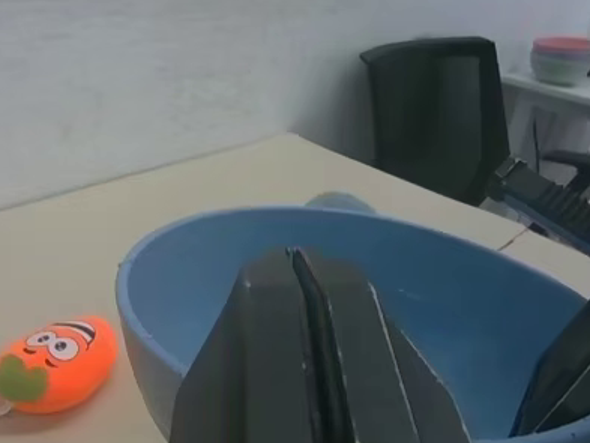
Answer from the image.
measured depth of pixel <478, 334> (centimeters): 23.9
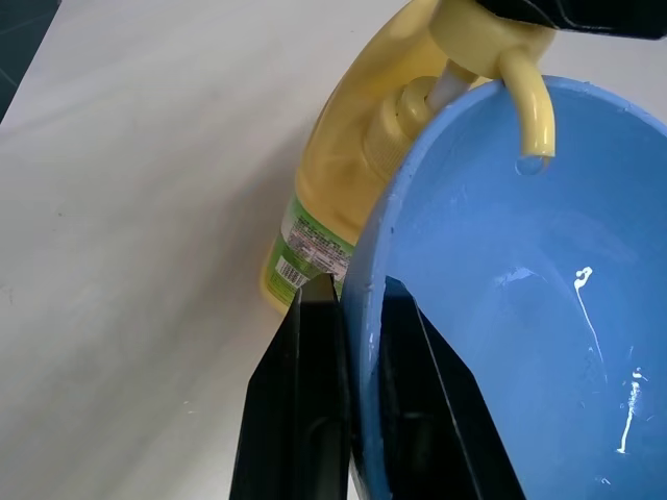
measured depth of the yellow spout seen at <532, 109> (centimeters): 8.2
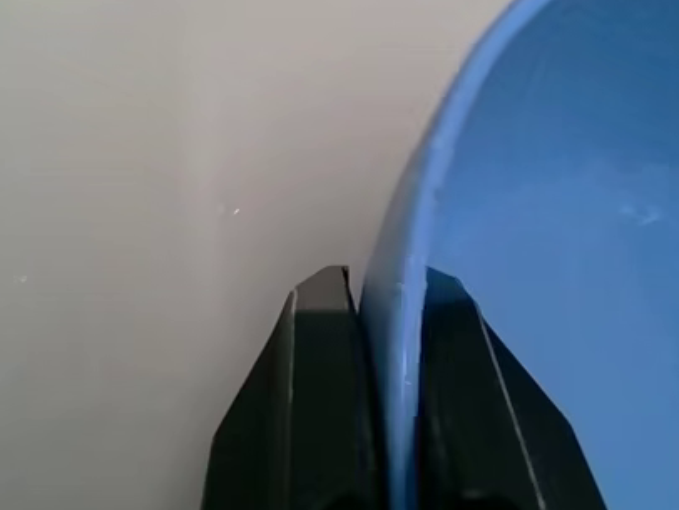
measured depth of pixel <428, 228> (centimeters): 6.9
